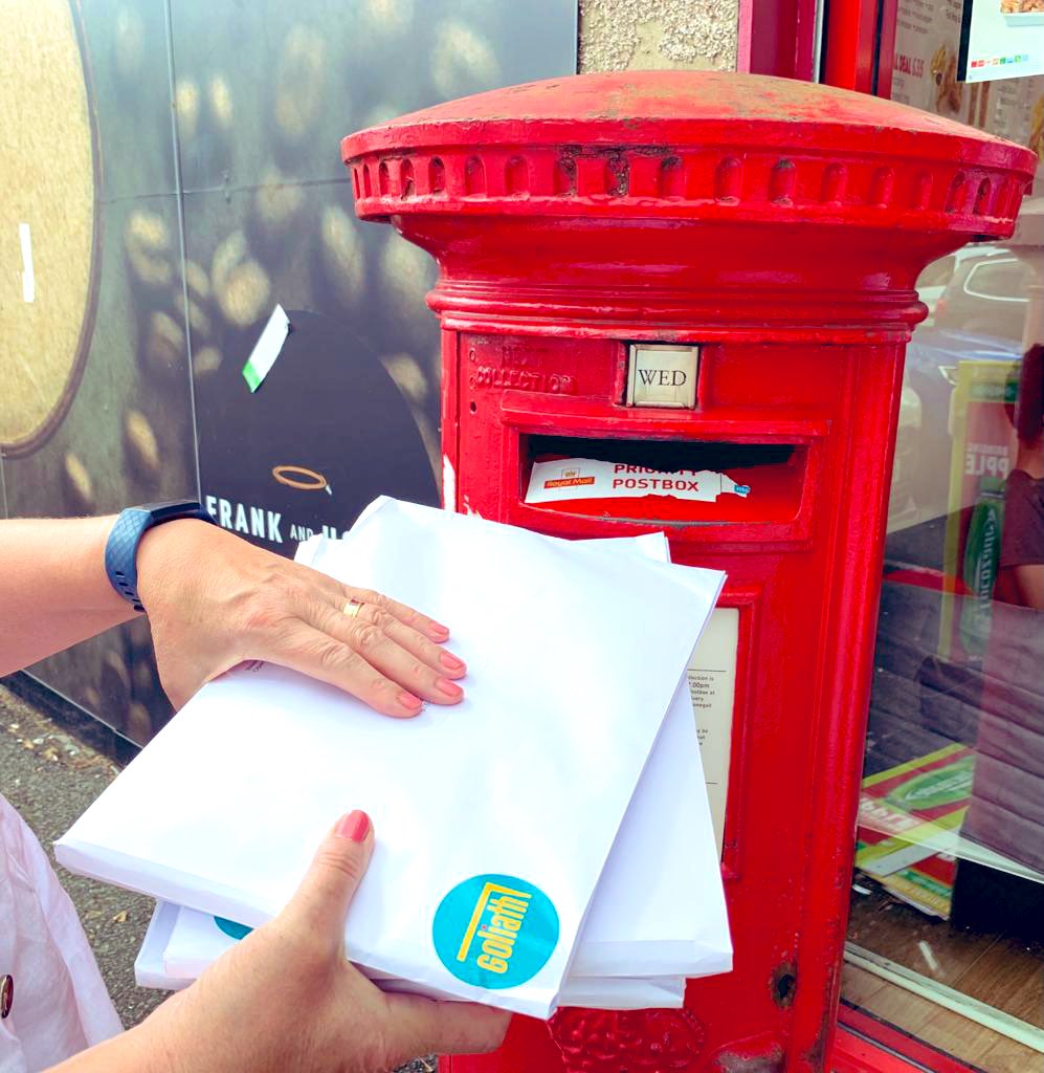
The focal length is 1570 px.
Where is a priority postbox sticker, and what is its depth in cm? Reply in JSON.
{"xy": [624, 482], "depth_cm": 128.0}
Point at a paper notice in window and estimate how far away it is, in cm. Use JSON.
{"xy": [716, 706], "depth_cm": 131.1}
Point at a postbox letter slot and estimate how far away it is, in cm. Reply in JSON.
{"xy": [664, 479], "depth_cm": 127.7}
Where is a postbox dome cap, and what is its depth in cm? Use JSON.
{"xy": [689, 157], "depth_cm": 111.3}
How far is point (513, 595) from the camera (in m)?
1.178
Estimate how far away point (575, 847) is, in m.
1.012
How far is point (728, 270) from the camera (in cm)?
118.7
